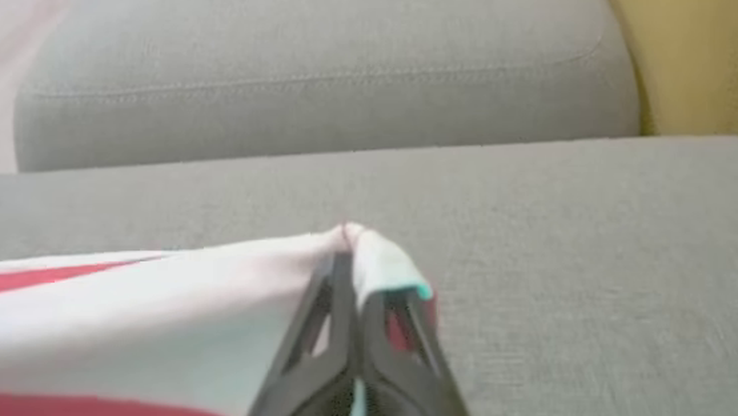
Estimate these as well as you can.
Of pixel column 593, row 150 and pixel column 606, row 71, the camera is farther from pixel column 606, row 71.
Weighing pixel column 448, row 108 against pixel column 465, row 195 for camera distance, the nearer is pixel column 465, row 195.
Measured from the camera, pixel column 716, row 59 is 47.5 centimeters away.
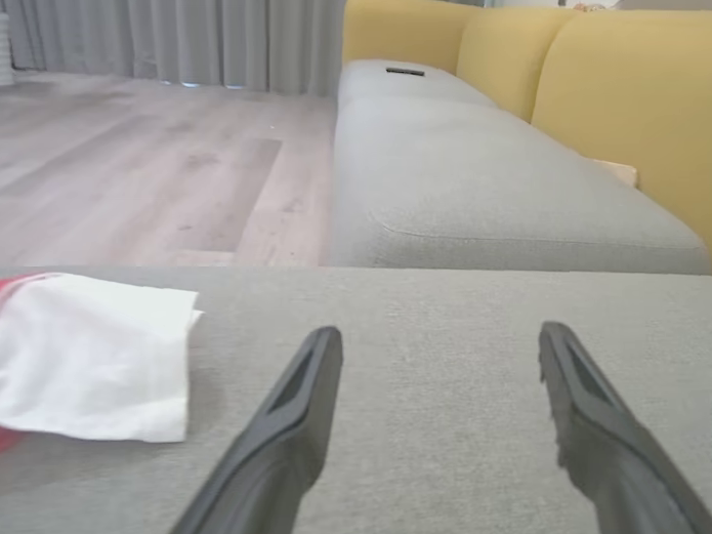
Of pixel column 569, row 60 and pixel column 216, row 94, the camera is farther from pixel column 216, row 94.
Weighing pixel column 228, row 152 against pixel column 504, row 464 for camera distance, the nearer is pixel column 504, row 464.
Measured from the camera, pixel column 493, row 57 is 207.1 centimeters away.
